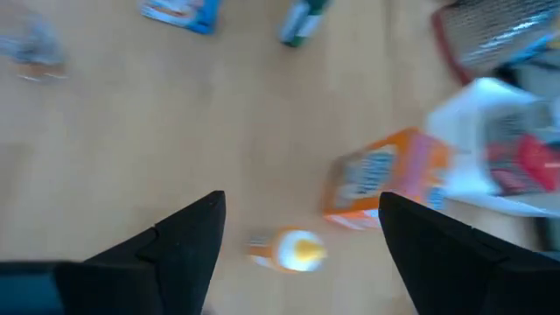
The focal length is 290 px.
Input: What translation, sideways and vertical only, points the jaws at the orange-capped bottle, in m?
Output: 0.001 meters left; 0.071 meters down.
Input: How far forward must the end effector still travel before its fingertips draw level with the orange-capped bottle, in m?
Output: About 0.061 meters.
